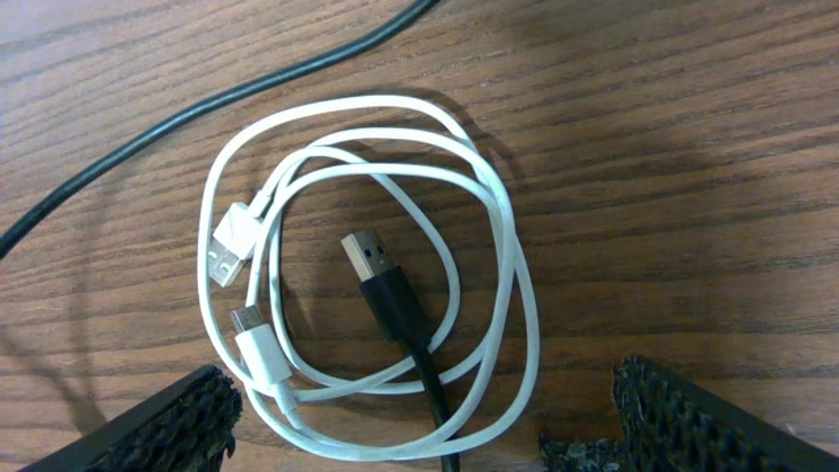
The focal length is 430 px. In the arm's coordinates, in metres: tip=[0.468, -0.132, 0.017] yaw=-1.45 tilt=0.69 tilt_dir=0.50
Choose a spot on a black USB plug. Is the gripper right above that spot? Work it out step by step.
Black USB plug: pixel (386, 287)
Going straight down, the gripper lands at: (441, 374)
Error right in the picture ≈ -0.013 m
Error up in the picture ≈ 0.024 m
Picture right, in the arm's axes = (cos(yaw), sin(yaw)) = (cos(-1.45), sin(-1.45)) = (0.121, -0.993)
Picture up, in the arm's axes = (-sin(yaw), cos(yaw)) = (0.993, 0.121)
Move = error right · picture right + error up · picture up = -0.013 · (0.121, -0.993) + 0.024 · (0.993, 0.121) = (0.022, 0.016) m
New position = tip + move = (0.468, -0.132) + (0.022, 0.016) = (0.490, -0.116) m
Length of the move = √(0.022² + 0.016²) = 0.027 m
Lined up (within 0.02 m)? 0.027 ≥ 0.02, so no
